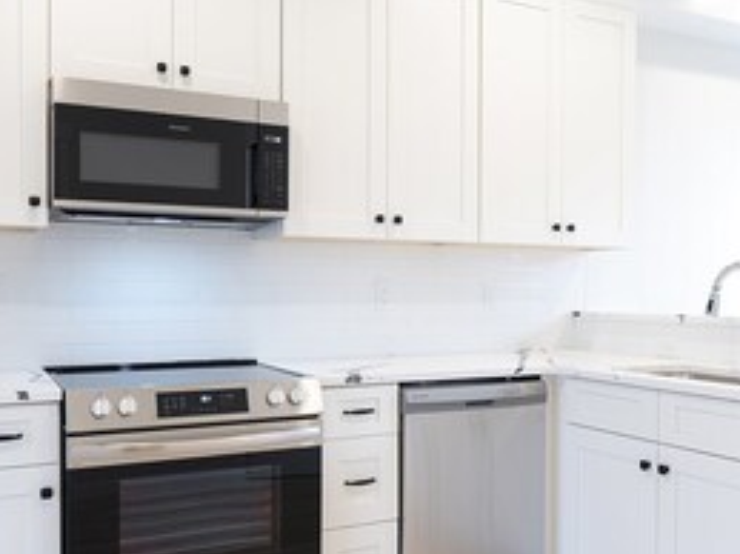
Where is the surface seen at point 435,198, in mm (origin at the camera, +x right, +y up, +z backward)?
(267, 316, -3385)

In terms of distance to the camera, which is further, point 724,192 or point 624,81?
point 724,192

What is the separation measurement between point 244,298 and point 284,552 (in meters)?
1.03

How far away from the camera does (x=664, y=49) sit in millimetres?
4607

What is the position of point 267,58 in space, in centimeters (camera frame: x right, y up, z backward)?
(-37, 79, -305)

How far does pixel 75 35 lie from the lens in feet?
9.01

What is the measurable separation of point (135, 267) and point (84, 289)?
7.9 inches

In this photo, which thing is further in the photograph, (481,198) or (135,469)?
(481,198)

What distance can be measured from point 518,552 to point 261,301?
1.41 m

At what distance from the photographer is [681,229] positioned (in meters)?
4.64

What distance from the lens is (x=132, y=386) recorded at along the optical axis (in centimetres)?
254

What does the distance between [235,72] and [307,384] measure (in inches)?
44.9

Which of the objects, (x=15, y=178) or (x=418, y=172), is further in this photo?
(x=418, y=172)

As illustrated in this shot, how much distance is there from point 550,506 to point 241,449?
133 centimetres

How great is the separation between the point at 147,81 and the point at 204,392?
108cm

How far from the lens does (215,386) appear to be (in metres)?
2.61

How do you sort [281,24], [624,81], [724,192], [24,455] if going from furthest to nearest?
1. [724,192]
2. [624,81]
3. [281,24]
4. [24,455]

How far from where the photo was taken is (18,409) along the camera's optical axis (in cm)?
242

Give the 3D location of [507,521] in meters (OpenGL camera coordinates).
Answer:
(0.53, -0.94, -3.16)

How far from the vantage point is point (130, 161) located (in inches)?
108

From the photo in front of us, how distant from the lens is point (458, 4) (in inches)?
135

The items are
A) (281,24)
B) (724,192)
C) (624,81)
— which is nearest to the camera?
(281,24)

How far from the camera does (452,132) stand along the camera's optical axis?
3.42 m
